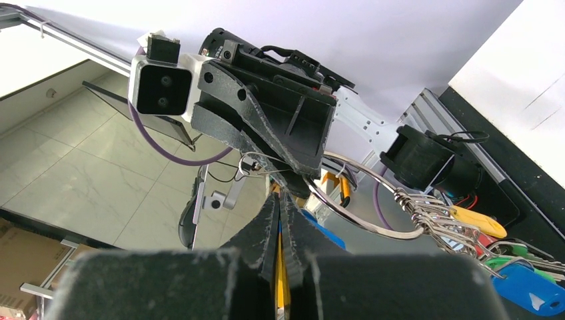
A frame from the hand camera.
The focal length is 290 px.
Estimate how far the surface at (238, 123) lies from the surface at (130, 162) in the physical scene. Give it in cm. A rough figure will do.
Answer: approx. 294 centimetres
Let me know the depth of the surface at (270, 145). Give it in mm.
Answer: approx. 174 millimetres
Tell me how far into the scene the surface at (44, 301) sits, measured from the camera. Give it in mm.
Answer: approx. 1945 millimetres
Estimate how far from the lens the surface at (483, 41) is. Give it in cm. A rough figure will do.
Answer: approx. 60 centimetres
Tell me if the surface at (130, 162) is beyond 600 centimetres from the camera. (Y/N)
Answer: N
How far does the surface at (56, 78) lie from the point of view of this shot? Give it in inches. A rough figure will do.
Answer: approx. 106 inches
